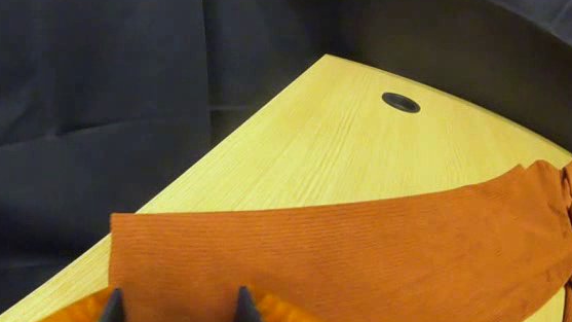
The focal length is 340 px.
**How far from the camera would you say the worktop near (x=313, y=128) is? No need to be exact. Write numbers in words.**
Thirty-one centimetres.

**What distance is the sleeve near (x=333, y=272) from the camera at? No need to be exact. Write numbers in words.**
Seventeen centimetres.

**If you measured from the camera, would point (x=391, y=157) or point (x=88, y=277) be closer?**
Point (x=88, y=277).

**how about point (x=42, y=228), is it farther than 30 centimetres from the camera
True or false?**
True.

**Relative to the camera, is point (x=368, y=247) farther off than point (x=54, y=168)? True or false?**
False.

**I want to know how far the worktop near (x=313, y=128) is from the sleeve near (x=333, y=272). No need to be exact. Write numbers in words.**
Seventeen centimetres.

**What's the distance between point (x=54, y=168) and point (x=42, y=228)? No need to be exact. Write numbers in words.**
Fifteen centimetres.

